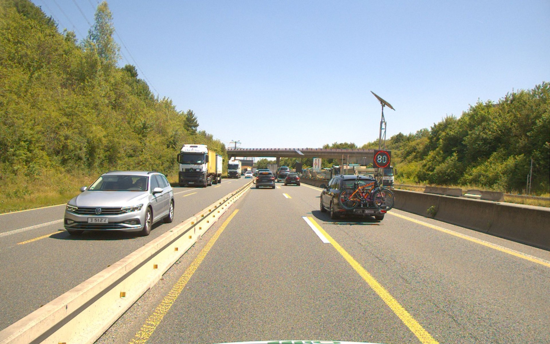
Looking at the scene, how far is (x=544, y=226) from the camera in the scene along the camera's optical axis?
1041 cm

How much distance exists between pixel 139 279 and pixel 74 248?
13.4 ft

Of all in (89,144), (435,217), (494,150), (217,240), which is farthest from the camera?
(494,150)

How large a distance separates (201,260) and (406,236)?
17.9 ft

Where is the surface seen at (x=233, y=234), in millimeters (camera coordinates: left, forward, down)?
(1116, 11156, 1510)

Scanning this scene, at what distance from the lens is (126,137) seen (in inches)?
1520

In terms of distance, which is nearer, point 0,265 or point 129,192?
point 0,265

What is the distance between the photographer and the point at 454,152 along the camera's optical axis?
71596 mm

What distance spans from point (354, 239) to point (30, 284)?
675cm

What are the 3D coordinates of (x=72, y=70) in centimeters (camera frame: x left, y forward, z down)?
(1936, 4318, -873)

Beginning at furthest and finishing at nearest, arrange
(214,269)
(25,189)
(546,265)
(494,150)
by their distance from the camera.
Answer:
1. (494,150)
2. (25,189)
3. (546,265)
4. (214,269)

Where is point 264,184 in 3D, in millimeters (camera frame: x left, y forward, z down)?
(1381, 42648, 1323)

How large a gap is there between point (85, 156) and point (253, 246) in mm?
25846

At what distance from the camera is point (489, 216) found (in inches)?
508

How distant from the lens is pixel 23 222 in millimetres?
13002

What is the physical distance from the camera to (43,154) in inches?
1072

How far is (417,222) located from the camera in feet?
48.3

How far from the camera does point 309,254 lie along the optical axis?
8.57m

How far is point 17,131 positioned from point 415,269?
21.4 meters

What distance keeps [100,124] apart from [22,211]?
21198mm

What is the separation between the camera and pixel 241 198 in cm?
2601

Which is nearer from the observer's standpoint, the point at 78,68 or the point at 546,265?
the point at 546,265

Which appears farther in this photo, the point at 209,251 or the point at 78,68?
the point at 78,68
